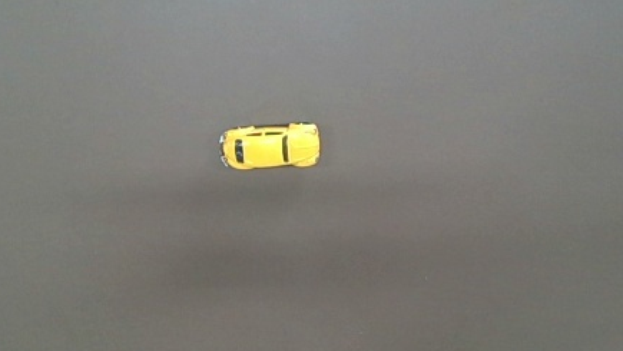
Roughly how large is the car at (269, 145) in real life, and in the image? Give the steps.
True size ≈ 10.8 cm
Edges: (221, 148), (320, 143)
Apparent size = √((320 − 221)² + (148 − 143)²) = 99 px
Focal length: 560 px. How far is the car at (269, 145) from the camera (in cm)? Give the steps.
Depth = focal length × true size ÷ apparent size = 560 × 10.8 ÷ 99 = 61.1 cm
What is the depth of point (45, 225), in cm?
65.2
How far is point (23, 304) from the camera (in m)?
0.673
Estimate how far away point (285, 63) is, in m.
0.610
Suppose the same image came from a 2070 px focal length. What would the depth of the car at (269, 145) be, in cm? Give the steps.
Depth = focal length × true size ÷ apparent size = 2070 × 10.8 ÷ 99 = 225.8 cm
